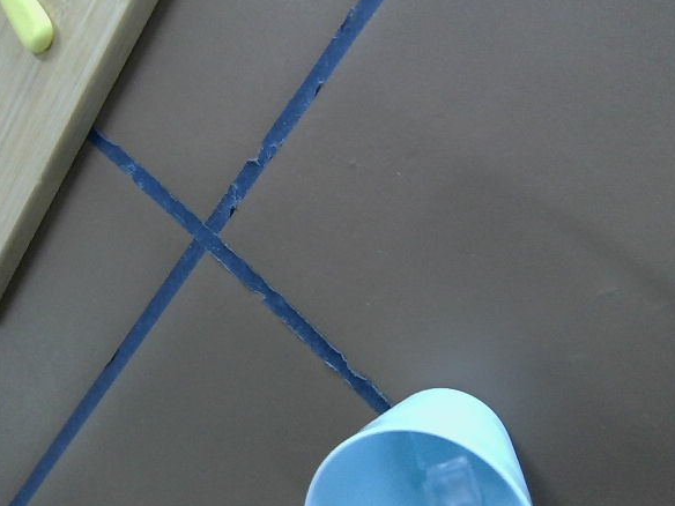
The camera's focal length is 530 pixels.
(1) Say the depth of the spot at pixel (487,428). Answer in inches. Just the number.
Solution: 8.1
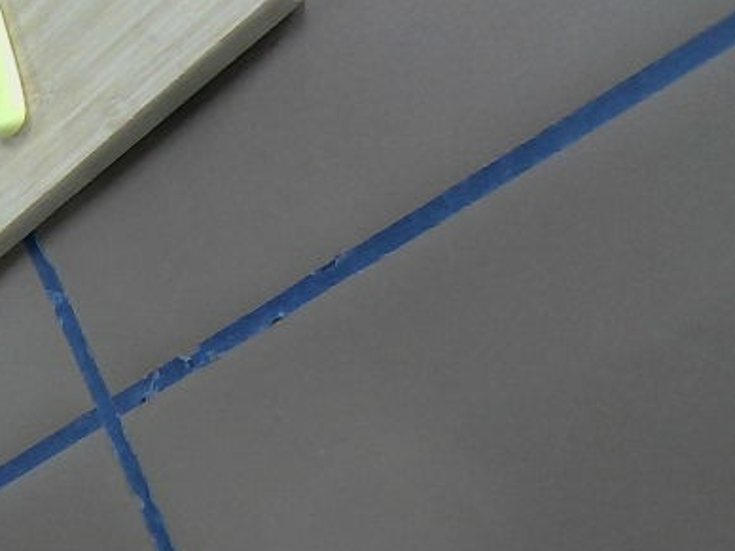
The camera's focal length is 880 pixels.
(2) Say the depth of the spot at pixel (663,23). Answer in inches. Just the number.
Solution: 12.9
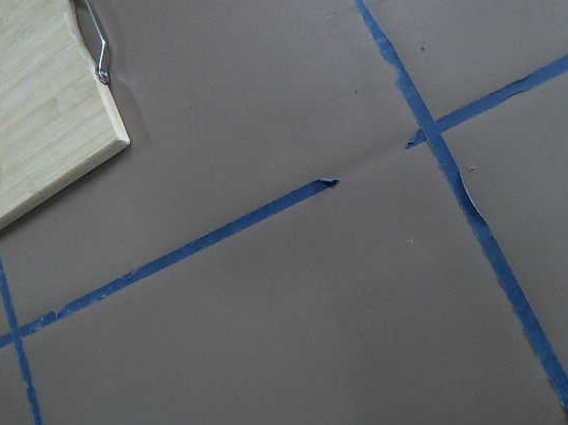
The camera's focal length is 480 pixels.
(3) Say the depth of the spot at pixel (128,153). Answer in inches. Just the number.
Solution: 16.2
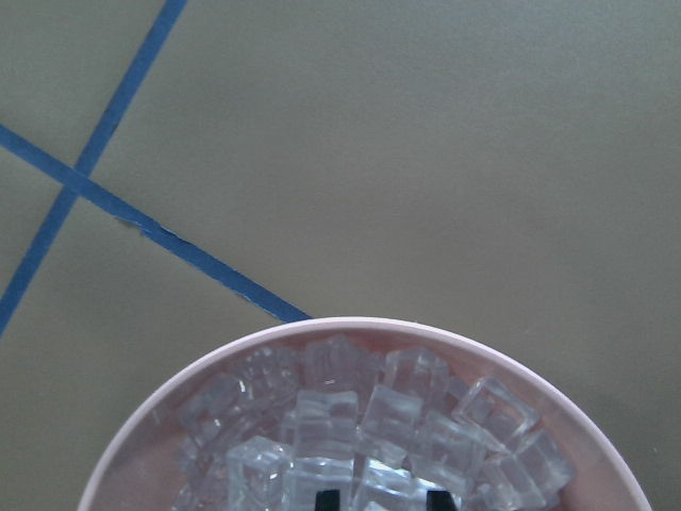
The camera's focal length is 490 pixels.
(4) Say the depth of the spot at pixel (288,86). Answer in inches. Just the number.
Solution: 10.2
